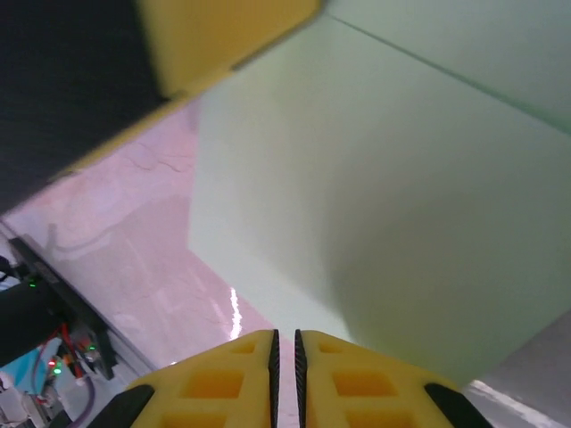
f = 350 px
> Distance from the paper located at (401, 196) to the spot at pixel (319, 262)?
33mm
> What is the Euclidean distance between the spot at pixel (118, 193) and the spot at pixel (279, 60)?
119mm
> Which is at a greater distance from the camera, the spot at pixel (151, 300) or the spot at pixel (279, 60)?
the spot at pixel (151, 300)
